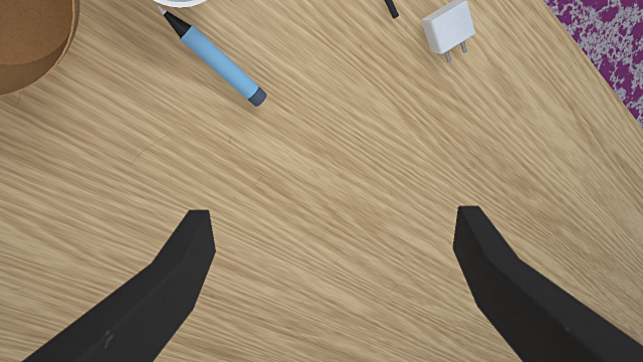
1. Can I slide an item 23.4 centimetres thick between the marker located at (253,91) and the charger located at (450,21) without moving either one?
No.
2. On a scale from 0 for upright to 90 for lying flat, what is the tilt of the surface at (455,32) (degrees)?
Around 90 deg.
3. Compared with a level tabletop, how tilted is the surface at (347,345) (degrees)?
Around 0 deg.
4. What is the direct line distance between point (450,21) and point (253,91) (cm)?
Around 19.5 centimetres.
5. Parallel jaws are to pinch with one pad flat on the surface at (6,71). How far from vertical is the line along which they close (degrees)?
Around 80 deg.
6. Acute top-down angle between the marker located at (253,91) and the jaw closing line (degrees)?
Around 48 deg.
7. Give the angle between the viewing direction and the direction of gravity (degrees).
Around 30 deg.
